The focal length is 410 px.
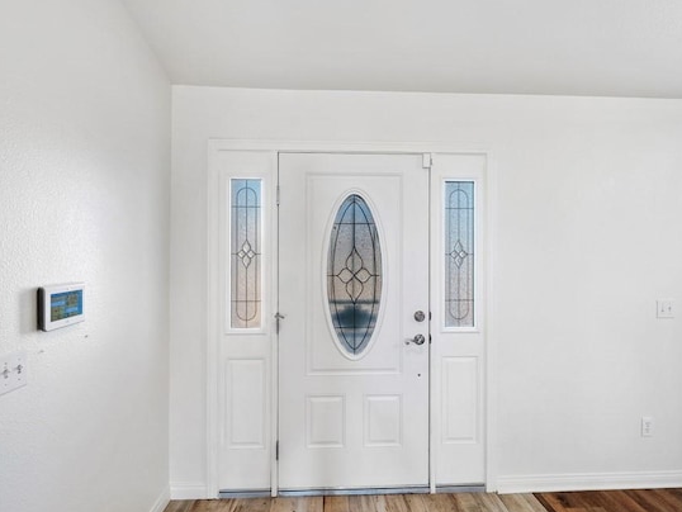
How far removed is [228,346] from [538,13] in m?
2.31

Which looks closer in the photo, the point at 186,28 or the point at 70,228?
the point at 70,228

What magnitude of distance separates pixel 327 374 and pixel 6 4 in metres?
2.14

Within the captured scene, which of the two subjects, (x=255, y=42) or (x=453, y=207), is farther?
(x=453, y=207)

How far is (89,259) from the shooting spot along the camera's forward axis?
1576mm

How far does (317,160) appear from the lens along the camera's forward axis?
2517 millimetres

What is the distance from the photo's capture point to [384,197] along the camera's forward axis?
2538mm

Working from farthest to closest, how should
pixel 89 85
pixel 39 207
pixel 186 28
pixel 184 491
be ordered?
pixel 184 491, pixel 186 28, pixel 89 85, pixel 39 207

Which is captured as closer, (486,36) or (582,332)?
(486,36)

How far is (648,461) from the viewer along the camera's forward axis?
2576 mm

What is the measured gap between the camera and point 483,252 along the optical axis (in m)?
2.54

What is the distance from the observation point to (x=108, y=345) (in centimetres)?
172

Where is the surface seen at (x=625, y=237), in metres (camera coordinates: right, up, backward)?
(1.79, 0.12, -2.56)

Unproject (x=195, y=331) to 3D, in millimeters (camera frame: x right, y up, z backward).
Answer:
(-861, -447, -2492)

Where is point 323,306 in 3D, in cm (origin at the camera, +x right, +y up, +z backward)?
(-10, -30, -253)

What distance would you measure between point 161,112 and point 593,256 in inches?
107

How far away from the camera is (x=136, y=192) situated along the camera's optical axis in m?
1.99

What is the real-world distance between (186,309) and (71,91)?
1379mm

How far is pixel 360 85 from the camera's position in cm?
243

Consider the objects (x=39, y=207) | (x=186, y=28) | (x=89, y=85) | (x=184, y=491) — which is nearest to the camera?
(x=39, y=207)

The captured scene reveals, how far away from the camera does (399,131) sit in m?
2.53

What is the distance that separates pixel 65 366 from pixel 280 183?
1.48 m

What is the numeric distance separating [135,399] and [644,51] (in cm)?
299
